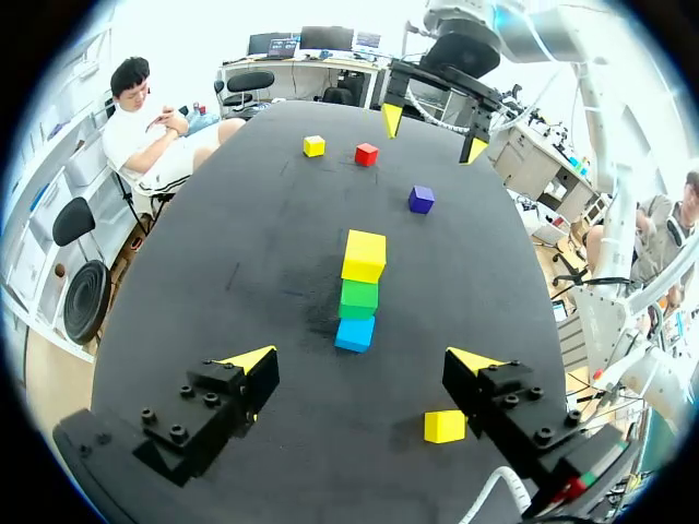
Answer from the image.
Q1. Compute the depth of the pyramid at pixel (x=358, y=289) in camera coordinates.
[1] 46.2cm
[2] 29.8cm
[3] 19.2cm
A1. [3]

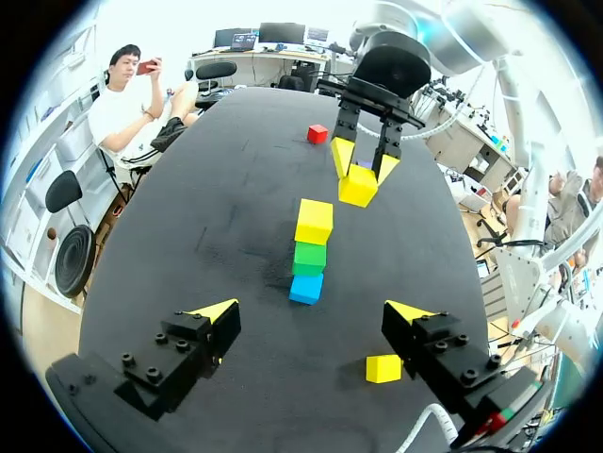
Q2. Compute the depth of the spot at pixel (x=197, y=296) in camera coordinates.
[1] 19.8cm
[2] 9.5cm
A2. [1]

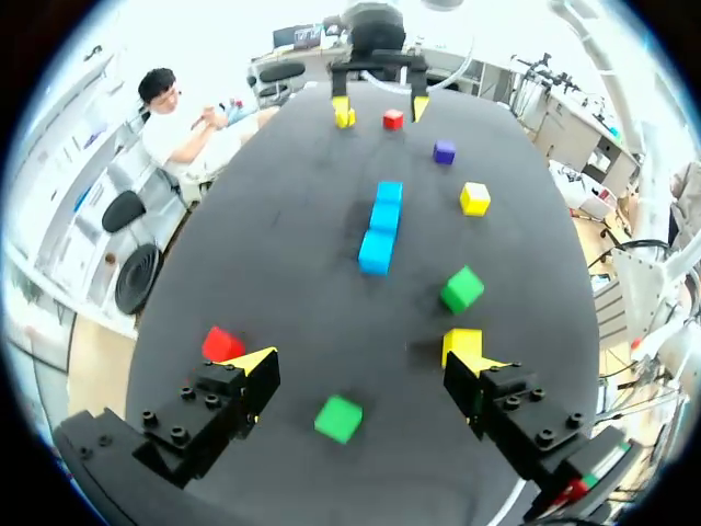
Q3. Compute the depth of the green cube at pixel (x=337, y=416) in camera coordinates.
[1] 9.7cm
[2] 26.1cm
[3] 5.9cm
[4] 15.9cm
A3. [4]

